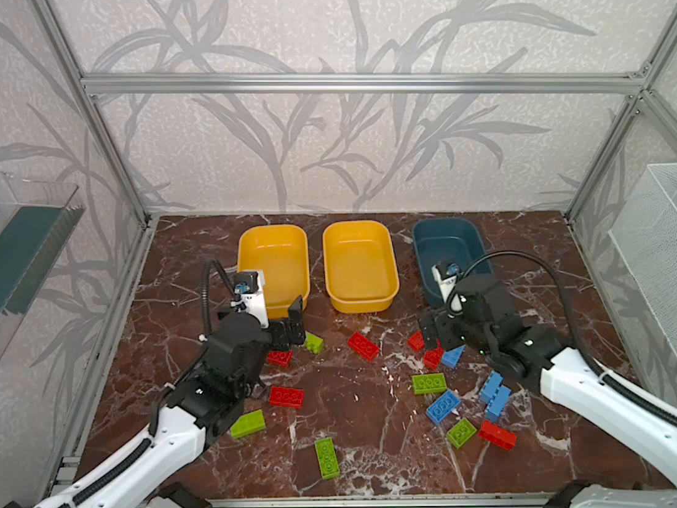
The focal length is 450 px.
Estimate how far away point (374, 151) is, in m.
1.12
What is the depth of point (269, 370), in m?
0.95
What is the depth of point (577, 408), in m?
0.54
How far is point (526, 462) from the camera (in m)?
0.83
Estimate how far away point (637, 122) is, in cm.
101.1
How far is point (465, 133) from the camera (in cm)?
108.4
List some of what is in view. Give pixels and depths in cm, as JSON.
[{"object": "blue lego", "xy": [443, 406], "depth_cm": 88.3}, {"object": "long green lego", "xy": [328, 457], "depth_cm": 81.8}, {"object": "green lego", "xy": [423, 385], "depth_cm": 90.9}, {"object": "green lego", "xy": [463, 431], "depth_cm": 85.1}]
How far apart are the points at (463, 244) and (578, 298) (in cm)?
29.4
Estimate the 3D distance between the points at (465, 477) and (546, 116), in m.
0.80
